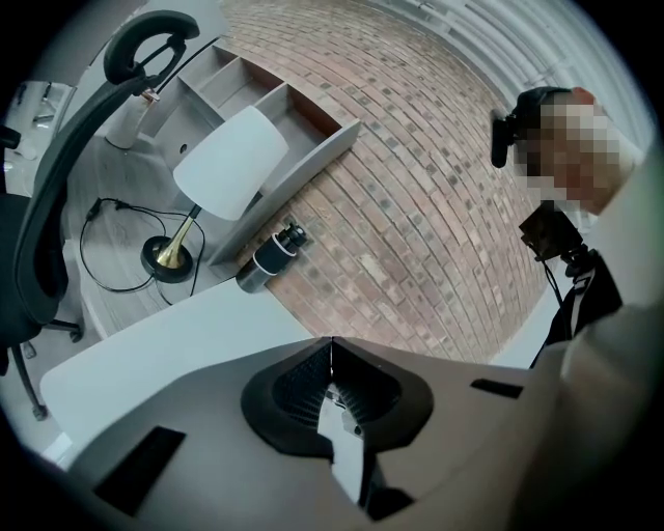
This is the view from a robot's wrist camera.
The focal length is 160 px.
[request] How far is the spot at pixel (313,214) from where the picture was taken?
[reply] 50.1 cm
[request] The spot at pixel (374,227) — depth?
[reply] 50.2 cm
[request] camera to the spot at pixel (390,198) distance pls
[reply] 48.4 cm
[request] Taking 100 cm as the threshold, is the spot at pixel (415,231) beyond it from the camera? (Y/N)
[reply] N
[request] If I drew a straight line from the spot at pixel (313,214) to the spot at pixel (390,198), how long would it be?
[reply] 26.1 cm
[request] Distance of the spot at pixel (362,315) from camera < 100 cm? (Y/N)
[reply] Y
